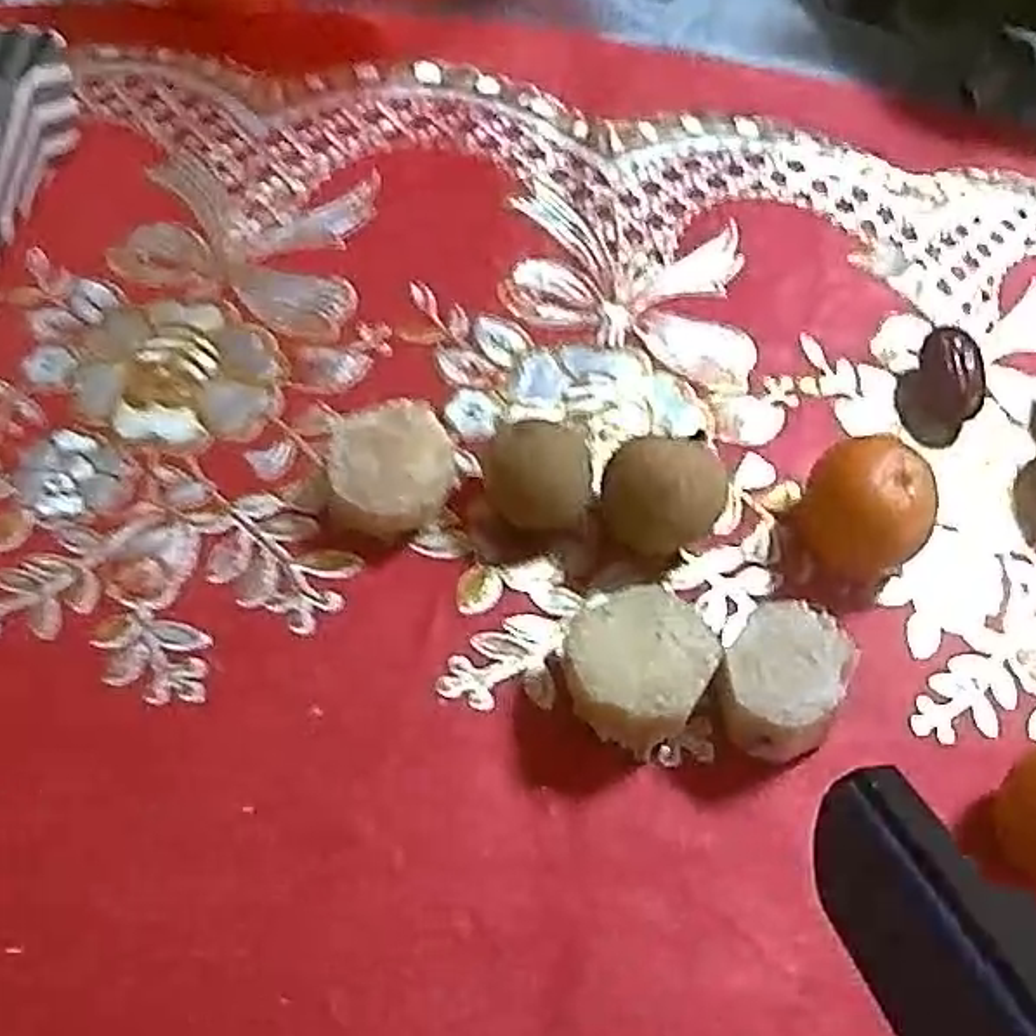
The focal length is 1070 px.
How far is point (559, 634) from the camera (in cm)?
22.3
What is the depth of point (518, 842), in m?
0.197
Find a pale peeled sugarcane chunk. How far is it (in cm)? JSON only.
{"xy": [639, 660], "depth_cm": 20.1}
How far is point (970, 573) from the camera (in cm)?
23.1
